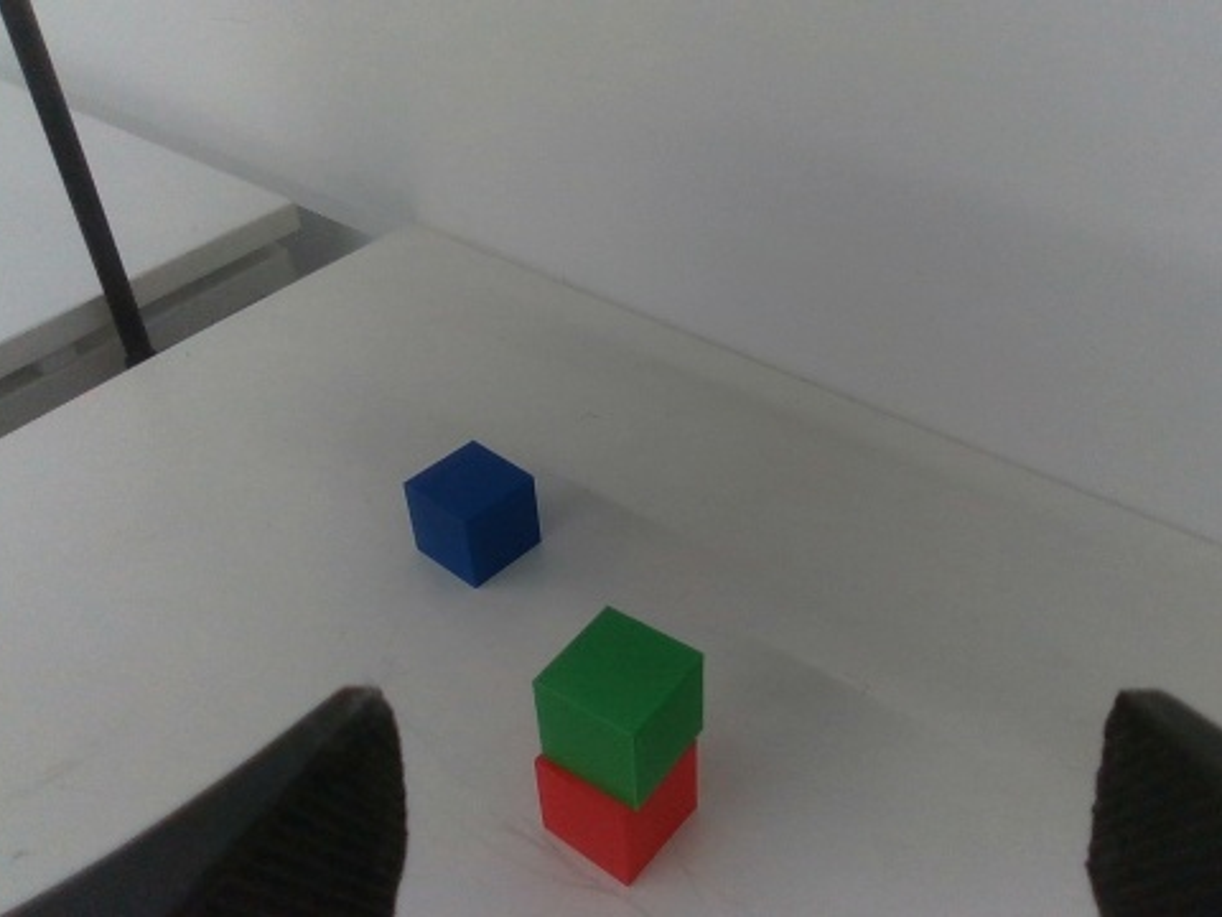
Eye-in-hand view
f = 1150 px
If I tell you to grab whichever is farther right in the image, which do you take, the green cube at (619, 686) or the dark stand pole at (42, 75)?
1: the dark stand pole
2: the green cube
2: the green cube
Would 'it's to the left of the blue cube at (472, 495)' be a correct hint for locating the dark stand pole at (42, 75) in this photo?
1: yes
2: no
1: yes
